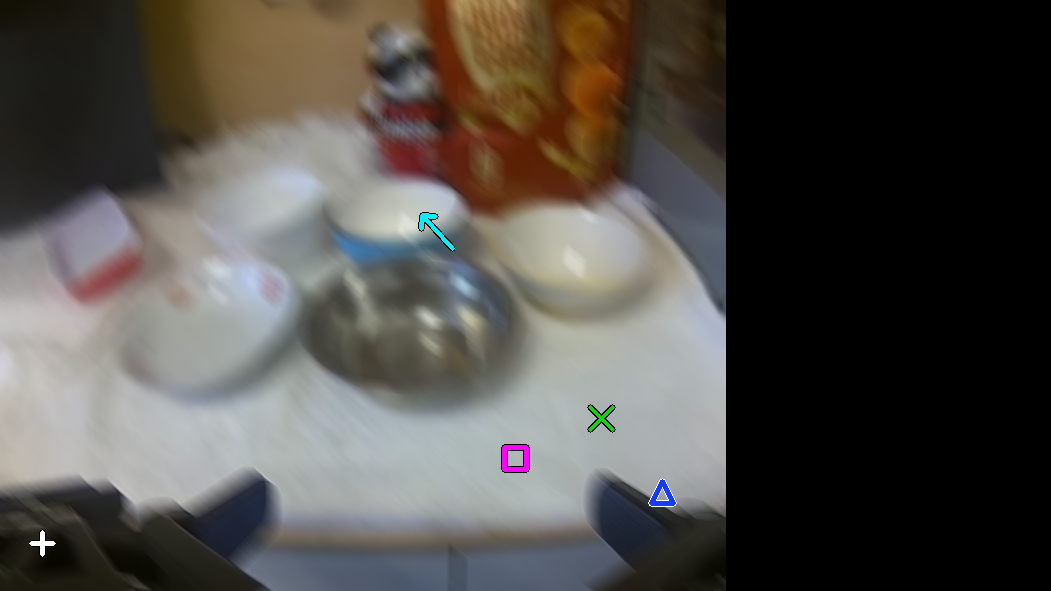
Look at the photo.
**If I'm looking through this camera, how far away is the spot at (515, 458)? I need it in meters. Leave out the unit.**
0.34

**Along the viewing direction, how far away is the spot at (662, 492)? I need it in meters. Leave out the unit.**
0.29

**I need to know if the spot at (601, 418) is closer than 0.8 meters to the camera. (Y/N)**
Y

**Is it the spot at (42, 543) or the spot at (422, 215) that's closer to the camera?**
spot at (42, 543)

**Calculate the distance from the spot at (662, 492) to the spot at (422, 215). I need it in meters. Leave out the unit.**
0.38

